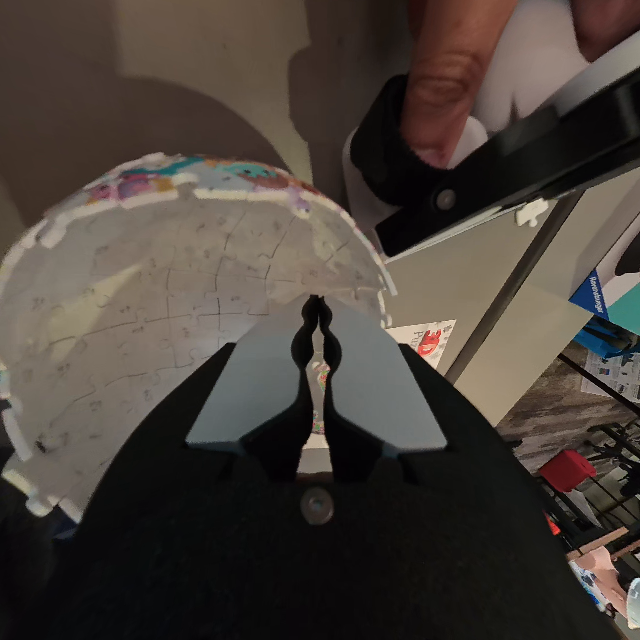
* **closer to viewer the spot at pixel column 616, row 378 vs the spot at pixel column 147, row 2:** spot at pixel column 147, row 2
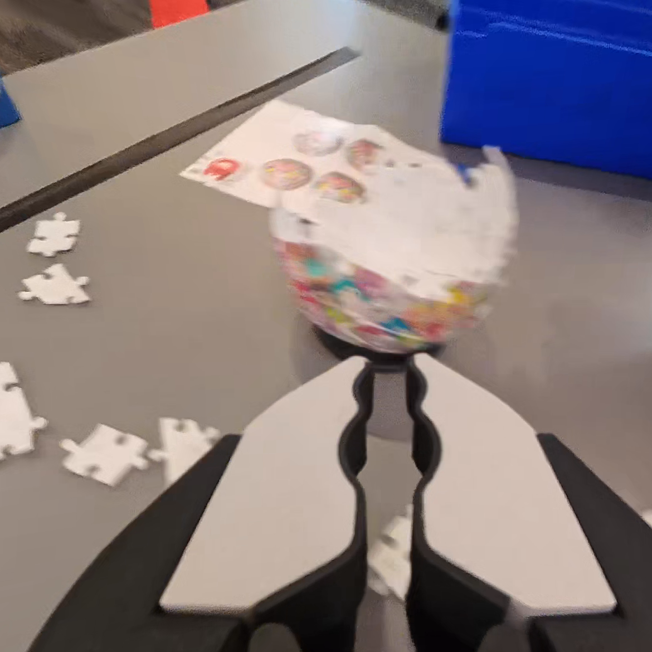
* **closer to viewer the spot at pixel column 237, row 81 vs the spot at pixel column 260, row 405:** spot at pixel column 260, row 405
